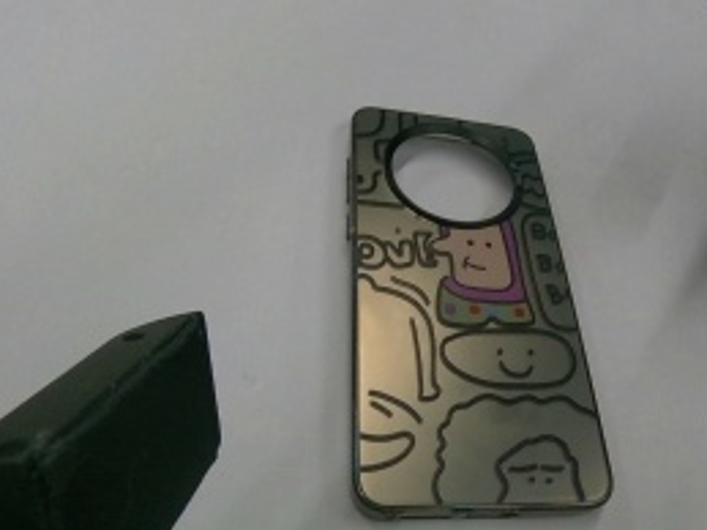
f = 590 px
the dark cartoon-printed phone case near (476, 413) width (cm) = 7.7
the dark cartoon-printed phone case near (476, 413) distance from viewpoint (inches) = 7.0
